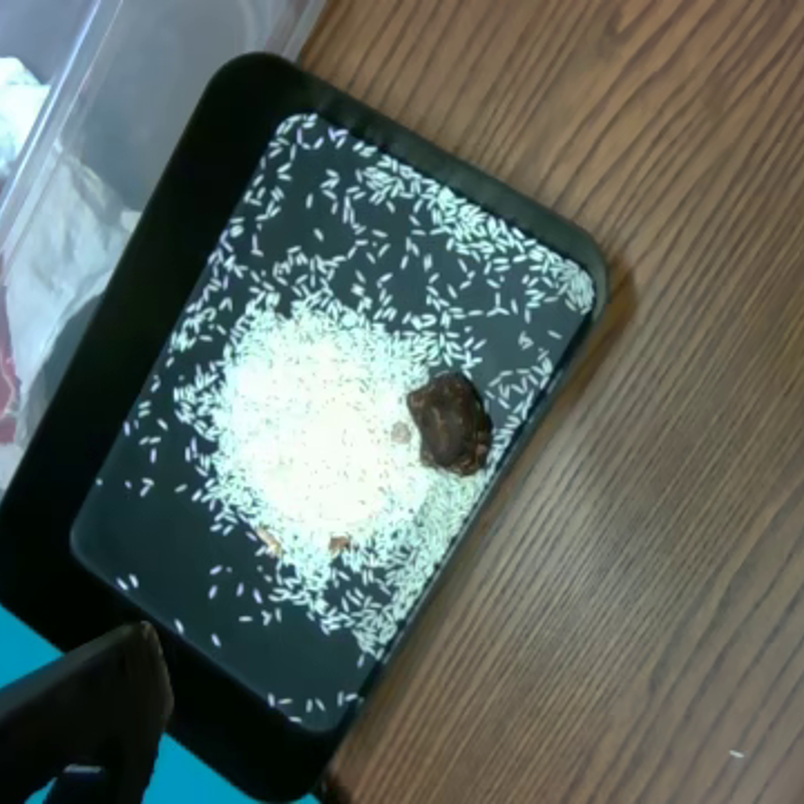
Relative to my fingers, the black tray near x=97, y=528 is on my left.
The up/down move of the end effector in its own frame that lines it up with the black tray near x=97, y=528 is 136 mm down.
